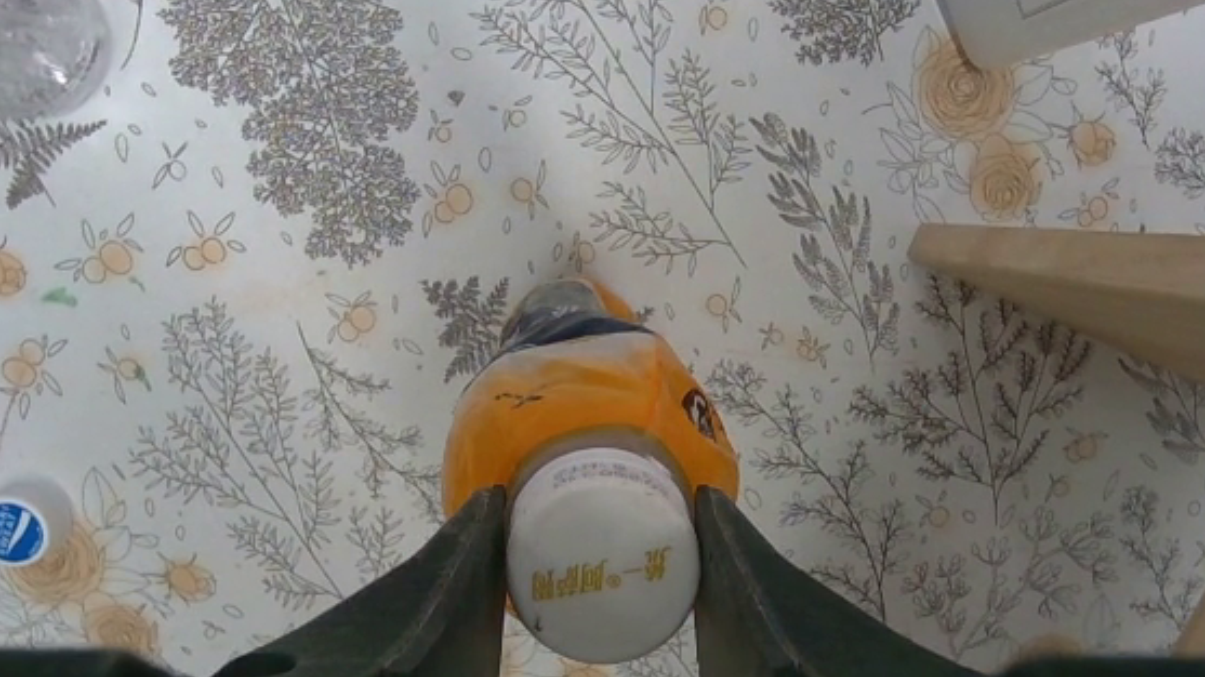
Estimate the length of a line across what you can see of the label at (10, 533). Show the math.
Real span: about 2.4 cm
Opposite edges: (10, 502), (10, 563)
Span in the image = 563 - 502 = 61 px
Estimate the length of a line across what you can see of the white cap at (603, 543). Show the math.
Real span: about 3.4 cm
Opposite edges: (603, 448), (603, 662)
Span in the image = 662 - 448 = 214 px
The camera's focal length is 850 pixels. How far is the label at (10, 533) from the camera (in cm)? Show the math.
Depth = focal length * real span / span in the image = 850 * 2.4 / 61 = 33.4 cm
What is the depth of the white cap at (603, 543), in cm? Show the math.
Depth = focal length * real span / span in the image = 850 * 3.4 / 214 = 13.5 cm
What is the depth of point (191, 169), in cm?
31.6
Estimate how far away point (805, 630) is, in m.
0.084
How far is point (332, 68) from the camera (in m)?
0.311
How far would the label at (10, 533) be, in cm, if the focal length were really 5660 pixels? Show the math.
Depth = focal length * real span / span in the image = 5660 * 2.4 / 61 = 222.7 cm
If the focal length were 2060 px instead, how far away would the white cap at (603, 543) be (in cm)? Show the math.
Depth = focal length * real span / span in the image = 2060 * 3.4 / 214 = 32.7 cm
